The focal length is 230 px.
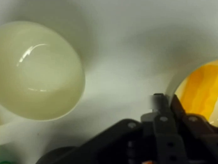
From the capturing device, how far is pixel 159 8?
18.0 centimetres

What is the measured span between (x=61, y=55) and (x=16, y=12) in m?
0.050

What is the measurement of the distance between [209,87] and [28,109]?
15.1 cm

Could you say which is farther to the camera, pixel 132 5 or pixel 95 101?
pixel 95 101

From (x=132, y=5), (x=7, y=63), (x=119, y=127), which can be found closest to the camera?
(x=119, y=127)

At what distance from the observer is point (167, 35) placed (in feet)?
0.620

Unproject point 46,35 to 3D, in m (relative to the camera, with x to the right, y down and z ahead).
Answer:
(-0.054, -0.040, 0.202)

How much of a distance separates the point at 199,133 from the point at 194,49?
100 mm

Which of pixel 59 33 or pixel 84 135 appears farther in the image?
pixel 84 135

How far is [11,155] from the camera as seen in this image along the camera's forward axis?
0.269 meters

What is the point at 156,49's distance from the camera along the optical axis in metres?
0.195

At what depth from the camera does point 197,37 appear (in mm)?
186

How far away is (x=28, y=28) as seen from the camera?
0.656ft

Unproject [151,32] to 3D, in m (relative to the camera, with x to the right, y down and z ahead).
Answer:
(0.036, -0.041, 0.189)

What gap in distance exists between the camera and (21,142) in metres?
0.259

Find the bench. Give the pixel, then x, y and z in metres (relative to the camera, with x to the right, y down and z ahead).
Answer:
[120, 3], at (0.009, -0.062, 0.183)

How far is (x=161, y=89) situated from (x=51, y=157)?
12.5cm

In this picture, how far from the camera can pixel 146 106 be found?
221 millimetres
